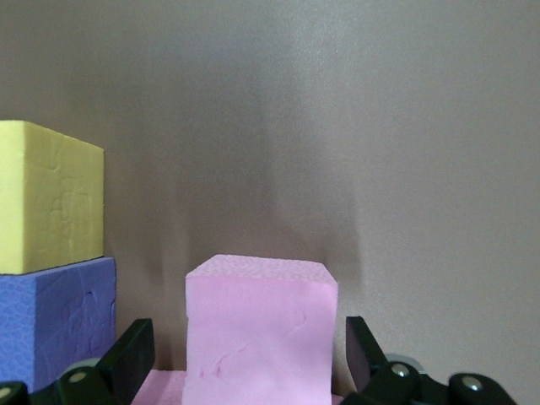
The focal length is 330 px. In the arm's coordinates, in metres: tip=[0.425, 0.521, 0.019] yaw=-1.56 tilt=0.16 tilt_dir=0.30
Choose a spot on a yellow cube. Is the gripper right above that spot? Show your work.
Yellow cube: at (51, 170)
Spot straight below the gripper: (250, 322)
Gap right in the picture ≈ -0.088 m
Gap up in the picture ≈ 0.076 m
Picture right, in the arm's axes = (cos(yaw), sin(yaw)) = (cos(-1.56), sin(-1.56)) = (0.011, -1.000)
Picture up, in the arm's axes = (-sin(yaw), cos(yaw)) = (1.000, 0.011)
Move = gap right * picture right + gap up * picture up = -0.088 * (0.011, -1.000) + 0.076 * (1.000, 0.011) = (0.075, 0.089) m
New position = tip + move = (0.425, 0.521) + (0.075, 0.089) = (0.500, 0.610) m
Distance to move = sqrt(0.075^2 + 0.089^2) = 0.116 m
Lined up (within 0.02 m)? 0.116 >= 0.02, so no
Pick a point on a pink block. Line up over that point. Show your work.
Pink block: at (261, 314)
Spot straight below the gripper: (250, 322)
Gap right in the picture ≈ 0.009 m
Gap up in the picture ≈ 0.016 m
Picture right, in the arm's axes = (cos(yaw), sin(yaw)) = (cos(-1.56), sin(-1.56)) = (0.011, -1.000)
Picture up, in the arm's axes = (-sin(yaw), cos(yaw)) = (1.000, 0.011)
Move = gap right * picture right + gap up * picture up = 0.009 * (0.011, -1.000) + 0.016 * (1.000, 0.011) = (0.016, -0.009) m
New position = tip + move = (0.425, 0.521) + (0.016, -0.009) = (0.441, 0.512) m
Distance to move = sqrt(0.016^2 + (-0.009)^2) = 0.018 m
Already lined up (within 0.02 m)? 0.018 < 0.02, so yes
